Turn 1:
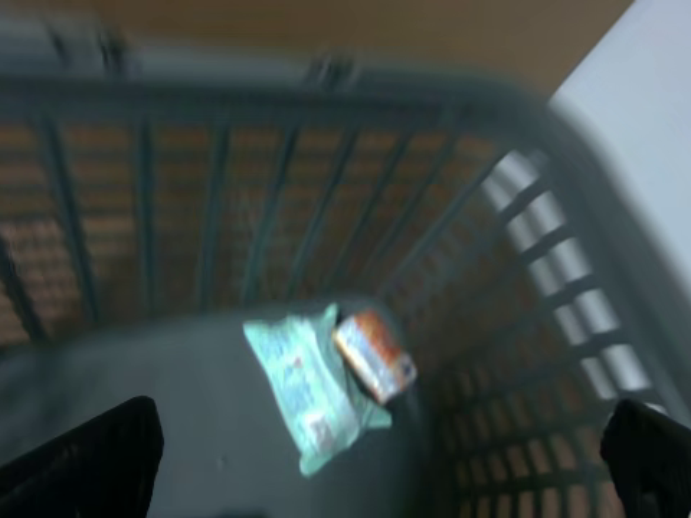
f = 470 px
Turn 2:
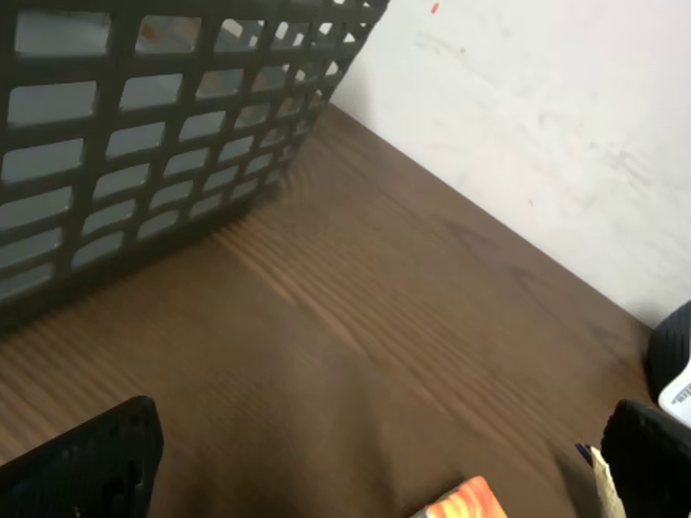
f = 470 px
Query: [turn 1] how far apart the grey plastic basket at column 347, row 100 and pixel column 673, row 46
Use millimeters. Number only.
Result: 375
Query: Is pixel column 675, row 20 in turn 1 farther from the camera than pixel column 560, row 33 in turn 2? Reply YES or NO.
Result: NO.
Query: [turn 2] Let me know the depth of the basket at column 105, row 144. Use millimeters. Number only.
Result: 176
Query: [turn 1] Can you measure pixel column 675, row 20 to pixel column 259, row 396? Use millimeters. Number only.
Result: 503
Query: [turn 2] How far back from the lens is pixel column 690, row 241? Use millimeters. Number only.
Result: 513
